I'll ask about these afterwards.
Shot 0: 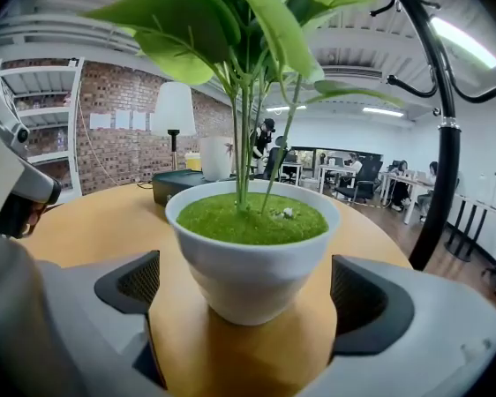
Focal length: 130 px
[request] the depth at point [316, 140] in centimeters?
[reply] 416 centimetres
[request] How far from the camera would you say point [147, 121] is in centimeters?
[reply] 163 centimetres
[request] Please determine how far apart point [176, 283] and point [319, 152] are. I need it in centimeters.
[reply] 529 centimetres
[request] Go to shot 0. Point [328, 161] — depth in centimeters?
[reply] 318 centimetres
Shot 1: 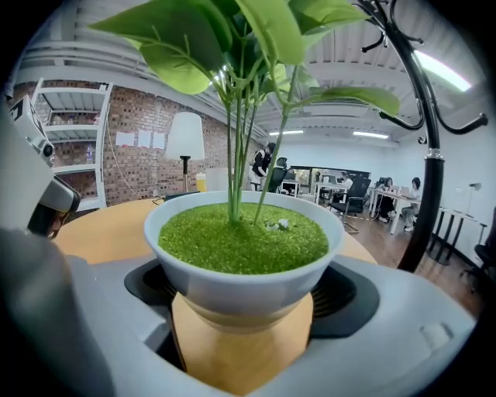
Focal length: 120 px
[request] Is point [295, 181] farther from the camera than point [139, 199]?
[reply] Yes
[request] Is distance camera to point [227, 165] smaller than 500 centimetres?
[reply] Yes
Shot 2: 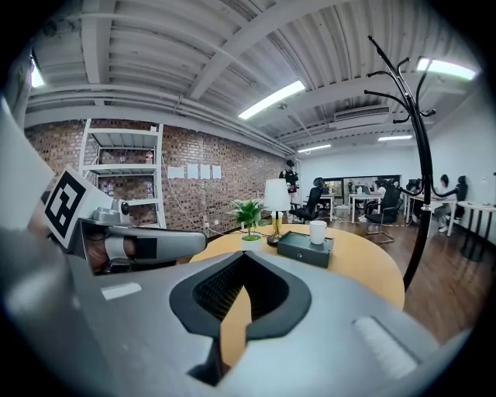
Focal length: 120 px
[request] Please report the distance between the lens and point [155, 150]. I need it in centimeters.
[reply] 161 centimetres
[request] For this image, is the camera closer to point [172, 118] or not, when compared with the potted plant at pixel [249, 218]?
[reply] No
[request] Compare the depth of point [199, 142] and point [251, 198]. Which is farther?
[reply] Point [251, 198]
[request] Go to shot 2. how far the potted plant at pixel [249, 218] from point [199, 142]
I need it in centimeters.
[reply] 230 centimetres
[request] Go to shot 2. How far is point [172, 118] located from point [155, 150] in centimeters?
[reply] 75 centimetres
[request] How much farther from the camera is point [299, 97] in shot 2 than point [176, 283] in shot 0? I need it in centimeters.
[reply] 173 centimetres
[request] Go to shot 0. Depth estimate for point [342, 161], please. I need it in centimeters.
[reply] 287 centimetres
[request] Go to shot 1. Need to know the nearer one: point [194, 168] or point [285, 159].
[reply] Point [285, 159]
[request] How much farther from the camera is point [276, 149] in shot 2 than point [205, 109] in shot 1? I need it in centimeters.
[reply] 175 centimetres
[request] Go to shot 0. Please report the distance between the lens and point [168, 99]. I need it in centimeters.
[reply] 32 centimetres
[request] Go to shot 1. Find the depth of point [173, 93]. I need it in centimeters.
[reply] 169 centimetres
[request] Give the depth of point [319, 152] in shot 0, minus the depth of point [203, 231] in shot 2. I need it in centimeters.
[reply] 208 centimetres
